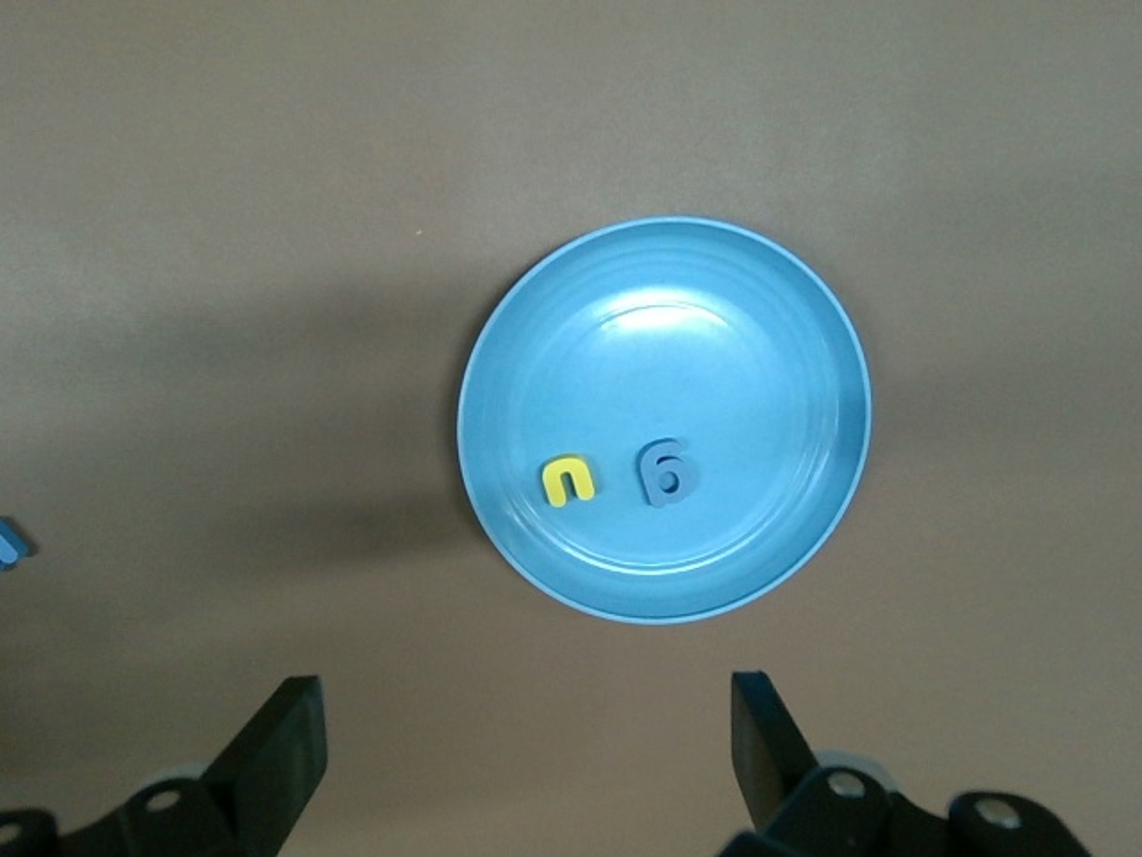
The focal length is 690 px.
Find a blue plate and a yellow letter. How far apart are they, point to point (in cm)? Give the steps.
Blue plate: at (664, 427), depth ≈ 34.6 cm
Yellow letter: at (568, 465), depth ≈ 34.2 cm
Offset across the image ≈ 5.2 cm
Depth offset = 34.6 - 34.2 = 0.4 cm
Distance = sqrt(offset across the image^2 + depth offset^2) = sqrt(5.2^2 + 0.4^2) = 5.2 cm
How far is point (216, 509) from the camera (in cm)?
34.4
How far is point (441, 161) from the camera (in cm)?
31.5
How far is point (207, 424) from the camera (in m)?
0.334
